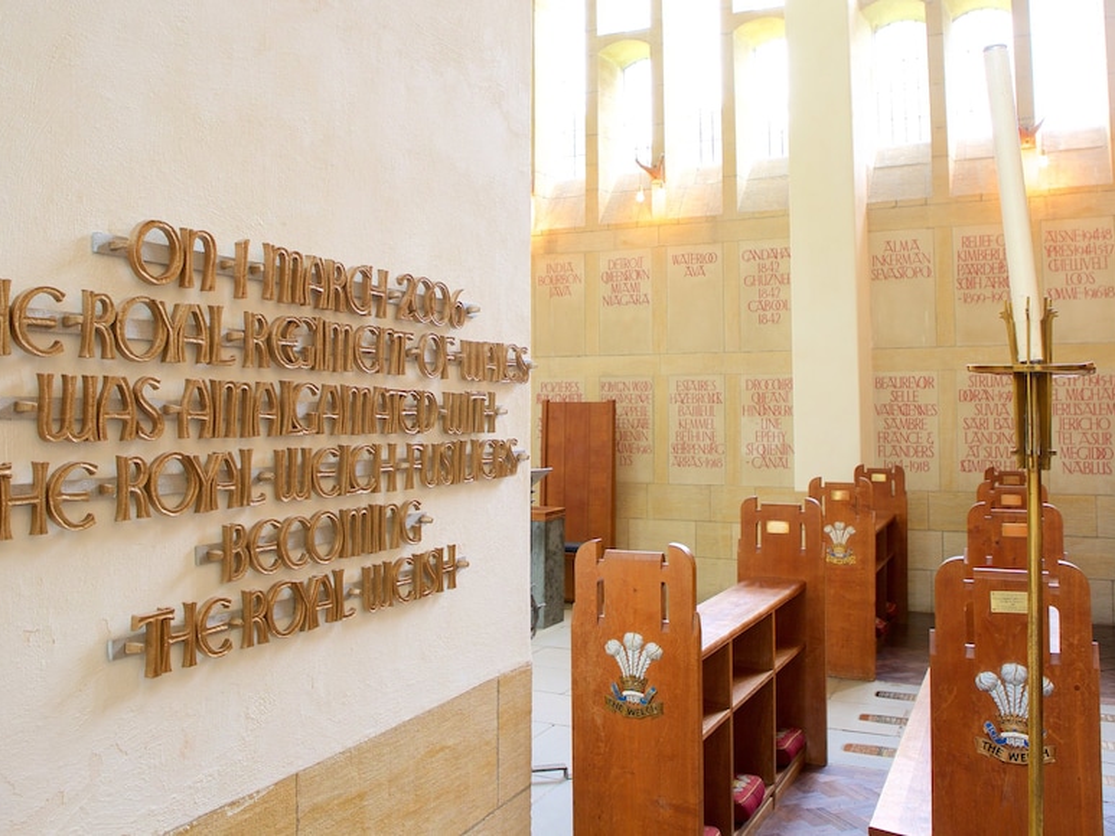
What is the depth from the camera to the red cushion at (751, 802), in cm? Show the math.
Edge pixels: (744, 774), (744, 822)
Real size parallel to the image plane ≈ 20.9 cm
Size in the image = 822 − 774 = 48 px
Focal length ≈ 940 px
Depth = focal length × real size / size in the image = 940 × 20.9 / 48 = 409.3 cm
